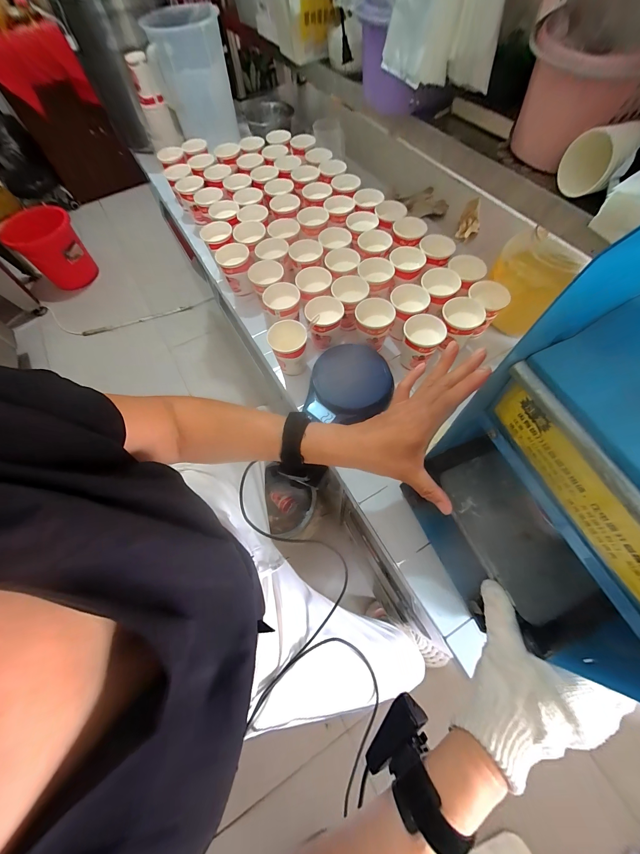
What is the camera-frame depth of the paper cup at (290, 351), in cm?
54.0
